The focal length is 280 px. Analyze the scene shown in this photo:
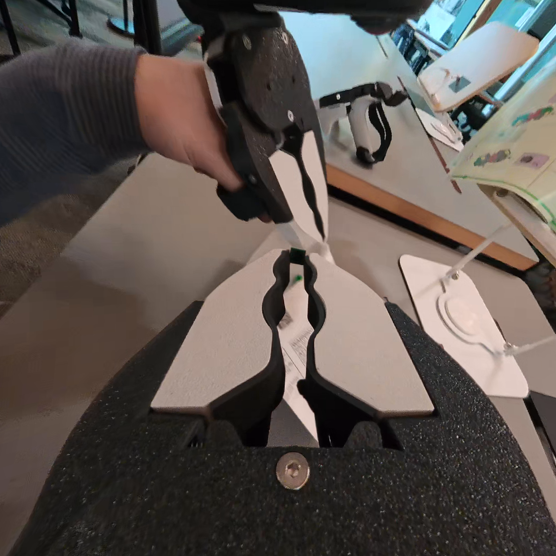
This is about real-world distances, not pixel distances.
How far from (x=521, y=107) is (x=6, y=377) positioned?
0.568 m

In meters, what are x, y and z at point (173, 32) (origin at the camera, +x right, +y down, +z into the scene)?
(-0.120, -0.286, 0.334)

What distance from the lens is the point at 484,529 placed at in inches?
1.62

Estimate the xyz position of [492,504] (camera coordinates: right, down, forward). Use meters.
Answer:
(0.037, 0.039, 0.047)

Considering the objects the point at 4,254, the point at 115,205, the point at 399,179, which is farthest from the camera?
the point at 4,254

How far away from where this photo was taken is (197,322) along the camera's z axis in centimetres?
8.8

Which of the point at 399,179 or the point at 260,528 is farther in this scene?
the point at 399,179

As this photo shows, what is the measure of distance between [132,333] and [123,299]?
0.117 ft

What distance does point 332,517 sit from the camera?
0.044 metres

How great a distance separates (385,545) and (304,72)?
0.224m

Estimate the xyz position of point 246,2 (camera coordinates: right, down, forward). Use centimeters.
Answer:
(-1.4, -12.6, 12.9)

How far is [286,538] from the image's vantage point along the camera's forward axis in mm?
42

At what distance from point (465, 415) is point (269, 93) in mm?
168

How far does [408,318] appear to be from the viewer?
86 mm

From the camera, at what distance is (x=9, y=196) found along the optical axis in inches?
8.00

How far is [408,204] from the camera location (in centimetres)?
49.2

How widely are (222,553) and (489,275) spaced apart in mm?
657

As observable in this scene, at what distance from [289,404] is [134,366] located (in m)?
0.213

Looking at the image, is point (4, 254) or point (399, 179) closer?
point (399, 179)

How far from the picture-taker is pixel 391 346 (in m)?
0.077

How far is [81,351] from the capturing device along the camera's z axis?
0.761ft

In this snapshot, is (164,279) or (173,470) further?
(164,279)

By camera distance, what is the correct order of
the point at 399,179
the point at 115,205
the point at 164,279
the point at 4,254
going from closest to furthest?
1. the point at 164,279
2. the point at 115,205
3. the point at 399,179
4. the point at 4,254
